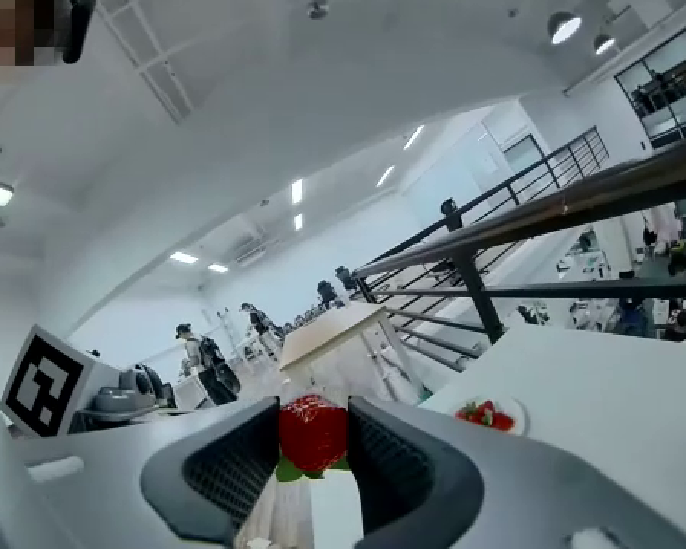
How far apart are pixel (458, 338) and the plate @ (512, 419) in real space, point to point? Use feet.
7.0

Pixel (302, 109) farther than the plate @ (512, 419) by? Use feet.
6.4

How much distance separates the camera from pixel (310, 165)? Use feet.
7.5

